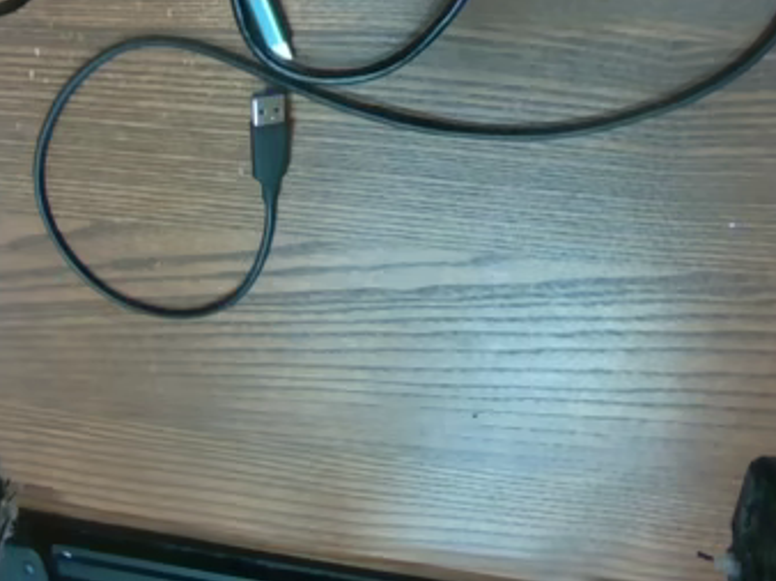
lateral correction for the dark rail at 340,579	Left: 2 centimetres.
fingertip plane to the dark rail at 340,579	22 centimetres.
